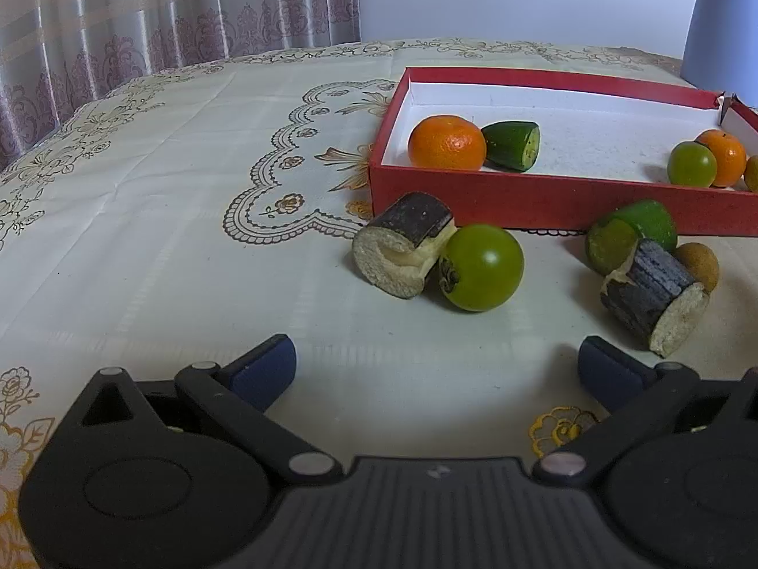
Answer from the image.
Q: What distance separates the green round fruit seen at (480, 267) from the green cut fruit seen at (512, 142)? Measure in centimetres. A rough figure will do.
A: It's about 11 cm.
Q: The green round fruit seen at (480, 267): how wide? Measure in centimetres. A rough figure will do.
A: About 3 cm across.
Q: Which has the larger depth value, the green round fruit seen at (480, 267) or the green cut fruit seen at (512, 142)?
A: The green cut fruit.
